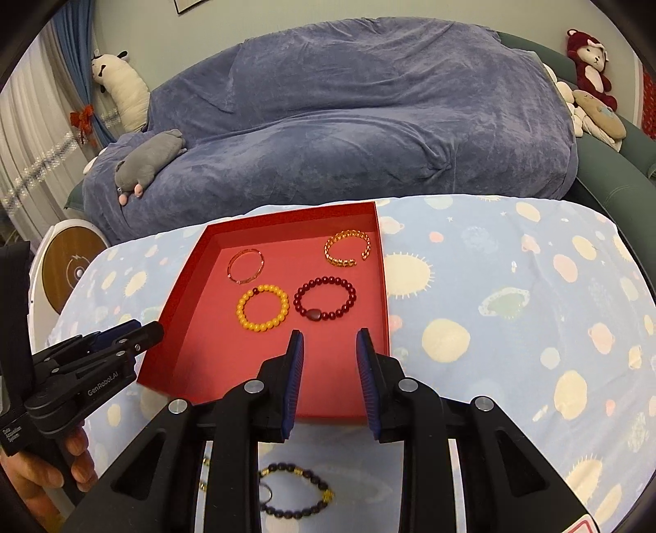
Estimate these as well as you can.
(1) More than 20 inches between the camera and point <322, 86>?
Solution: yes
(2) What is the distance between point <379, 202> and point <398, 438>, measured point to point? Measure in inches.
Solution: Approximately 13.5 inches.
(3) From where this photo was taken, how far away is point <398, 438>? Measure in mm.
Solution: About 67 millimeters.
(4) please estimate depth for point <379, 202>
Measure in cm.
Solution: It's roughly 36.5 centimeters from the lens.
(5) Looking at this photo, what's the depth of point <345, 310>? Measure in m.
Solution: The depth is 0.256 meters.
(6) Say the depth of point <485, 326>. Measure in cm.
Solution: I'd estimate 21.4 centimeters.
